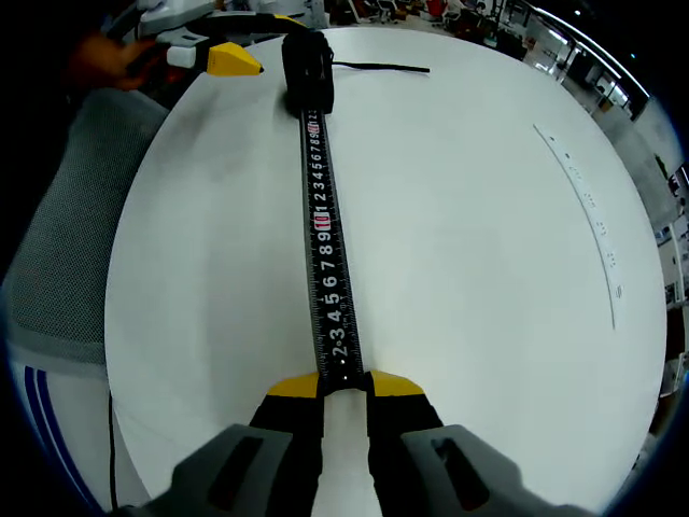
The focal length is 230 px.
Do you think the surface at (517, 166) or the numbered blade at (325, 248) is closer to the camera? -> It's the numbered blade at (325, 248).
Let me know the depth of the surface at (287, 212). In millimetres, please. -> Estimated at 158 mm.
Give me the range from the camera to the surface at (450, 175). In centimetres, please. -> About 16.4 cm.
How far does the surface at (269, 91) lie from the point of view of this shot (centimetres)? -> Estimated at 21.6 cm.
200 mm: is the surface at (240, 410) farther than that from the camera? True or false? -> false
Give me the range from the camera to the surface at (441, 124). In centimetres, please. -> That's 18.4 cm.
